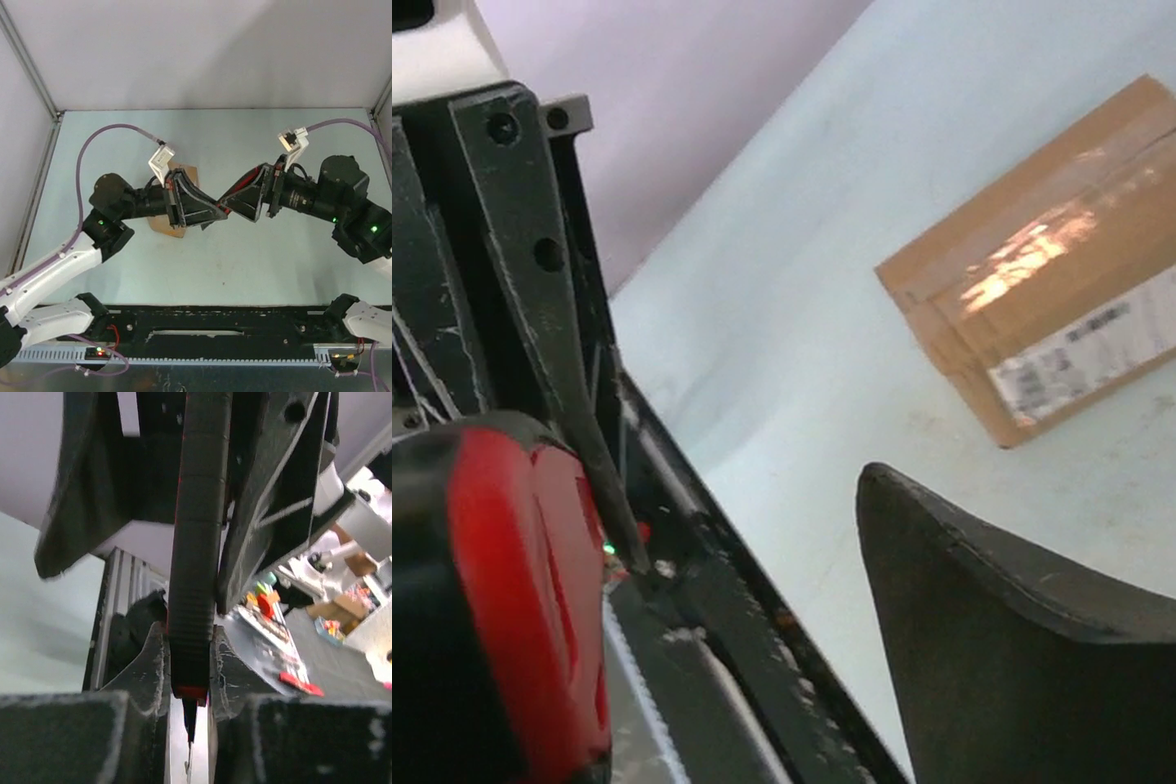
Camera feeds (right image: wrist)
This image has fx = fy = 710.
[INFO] the express box at (1084, 260) forward offset from fingertips along the gripper's axis: 19.7 centimeters
[INFO] the express box at (1084, 260) left-right offset from the gripper axis: 20.7 centimeters right
